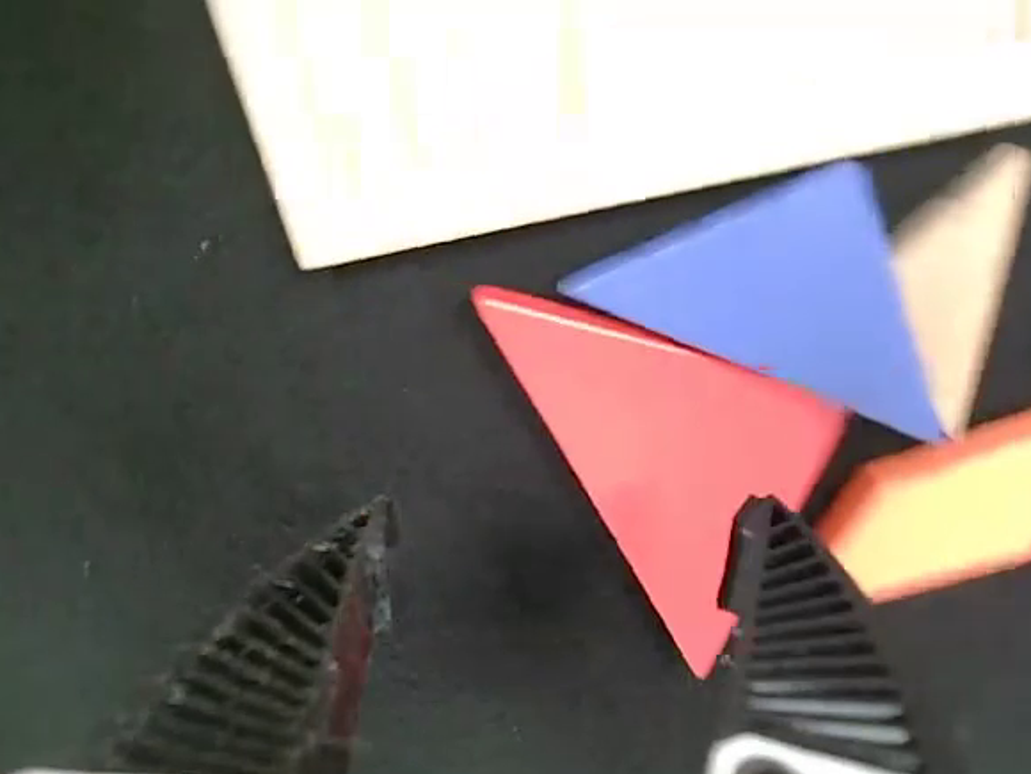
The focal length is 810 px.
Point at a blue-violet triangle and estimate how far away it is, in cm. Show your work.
Location: (777, 287)
Endpoints: (749, 367), (830, 166)
Span in pixels = √((830 − 749)² + (367 − 166)²) = 217 px
Physical span ≈ 3.4 cm
Depth = focal length × physical span / span in pixels = 810 × 3.4 / 217 = 12.7 cm
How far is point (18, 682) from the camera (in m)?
0.192
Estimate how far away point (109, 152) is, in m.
0.133
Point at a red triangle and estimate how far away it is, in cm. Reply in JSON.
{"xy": [688, 447], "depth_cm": 15.2}
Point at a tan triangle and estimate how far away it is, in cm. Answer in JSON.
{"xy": [955, 267], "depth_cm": 13.5}
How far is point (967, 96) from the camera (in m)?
0.125
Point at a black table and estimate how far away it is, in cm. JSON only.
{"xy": [121, 356], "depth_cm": 15.1}
